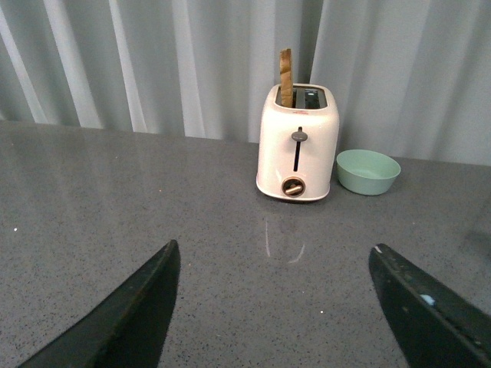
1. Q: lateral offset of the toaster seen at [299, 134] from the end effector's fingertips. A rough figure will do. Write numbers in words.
Right seventy-two millimetres
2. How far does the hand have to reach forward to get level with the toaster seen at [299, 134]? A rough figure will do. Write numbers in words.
Three hundred fifty-three millimetres
